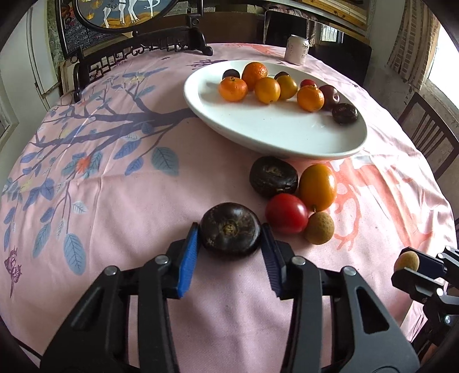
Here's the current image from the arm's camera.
**Question:** Any idea which is longer in real life, the tan round fruit at column 319, row 231 or the dark brown round fruit at column 271, row 176?
**Answer:** The dark brown round fruit.

**Question:** The spot occupied by the tan round fruit at column 319, row 231 is where the red tomato at column 286, row 213 needs to end up; what move in the camera's left/right, up/down and forward/back directions gets it there?
**Answer:** Right by 2.6cm, down by 1.4cm, back by 0.3cm.

